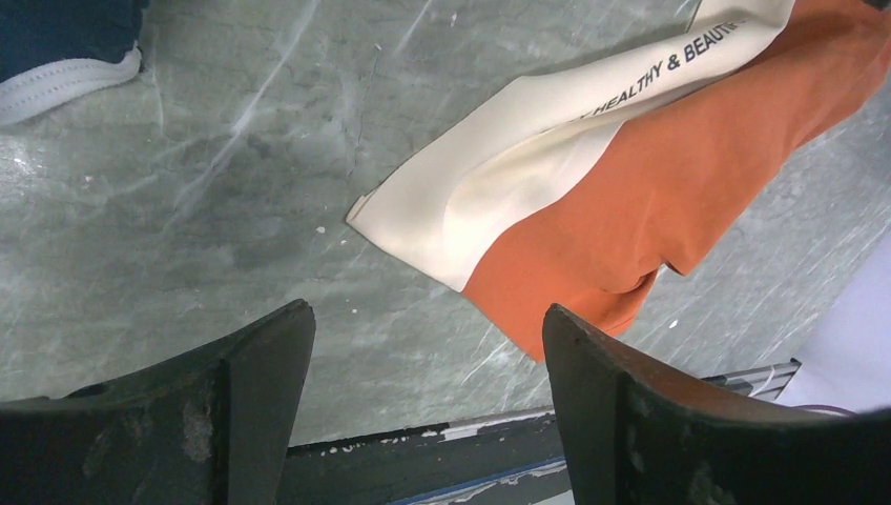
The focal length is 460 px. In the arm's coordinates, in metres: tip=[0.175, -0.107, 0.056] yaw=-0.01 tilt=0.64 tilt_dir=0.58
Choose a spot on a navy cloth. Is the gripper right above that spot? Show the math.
Navy cloth: at (54, 31)
Going straight down, the gripper lands at: (365, 243)
Error right in the picture ≈ -0.074 m
Error up in the picture ≈ 0.082 m
Picture right, in the arm's axes = (cos(yaw), sin(yaw)) = (cos(-0.01), sin(-0.01)) = (1.000, -0.010)
Picture up, in the arm's axes = (-sin(yaw), cos(yaw)) = (0.010, 1.000)
Move = error right * picture right + error up * picture up = -0.074 * (1.000, -0.010) + 0.082 * (0.010, 1.000) = (-0.073, 0.083) m
New position = tip + move = (0.175, -0.107) + (-0.073, 0.083) = (0.102, -0.024) m
Distance to move = sqrt((-0.073)^2 + 0.083^2) = 0.111 m
Lined up (within 0.02 m)? 0.111 >= 0.02, so no
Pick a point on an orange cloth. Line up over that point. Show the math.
Orange cloth: at (695, 157)
Going straight down, the gripper lands at: (365, 243)
Error right in the picture ≈ 0.169 m
Error up in the picture ≈ 0.016 m
Picture right, in the arm's axes = (cos(yaw), sin(yaw)) = (cos(-0.01), sin(-0.01)) = (1.000, -0.010)
Picture up, in the arm's axes = (-sin(yaw), cos(yaw)) = (0.010, 1.000)
Move = error right * picture right + error up * picture up = 0.169 * (1.000, -0.010) + 0.016 * (0.010, 1.000) = (0.169, 0.014) m
New position = tip + move = (0.175, -0.107) + (0.169, 0.014) = (0.344, -0.093) m
Distance to move = sqrt(0.169^2 + 0.014^2) = 0.170 m
Lined up already (within 0.02 m)? 0.170 >= 0.02, so no
